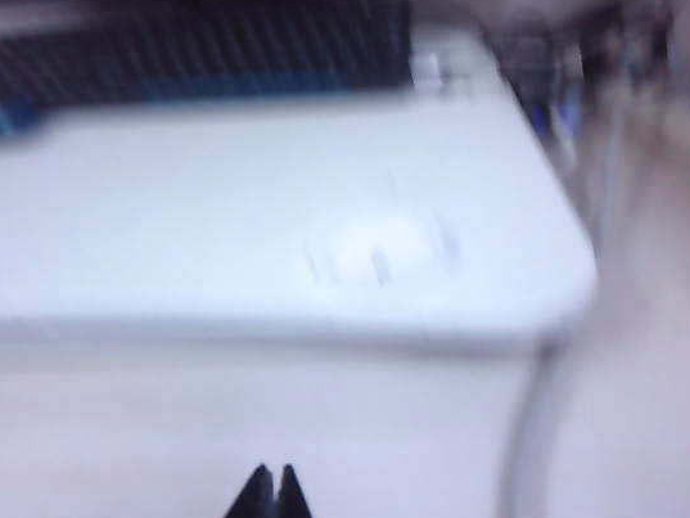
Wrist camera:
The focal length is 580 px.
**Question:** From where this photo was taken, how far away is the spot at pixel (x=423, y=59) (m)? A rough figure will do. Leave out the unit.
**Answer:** 0.53

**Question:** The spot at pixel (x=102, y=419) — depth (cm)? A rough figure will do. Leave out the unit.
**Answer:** 31

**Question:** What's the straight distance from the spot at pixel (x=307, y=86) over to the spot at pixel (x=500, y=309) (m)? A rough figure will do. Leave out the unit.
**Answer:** 0.28

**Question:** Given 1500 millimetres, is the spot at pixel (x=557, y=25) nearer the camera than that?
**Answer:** Yes.

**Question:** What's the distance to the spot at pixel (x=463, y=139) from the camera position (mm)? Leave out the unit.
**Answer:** 407

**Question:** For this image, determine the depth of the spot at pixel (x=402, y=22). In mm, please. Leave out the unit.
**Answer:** 514

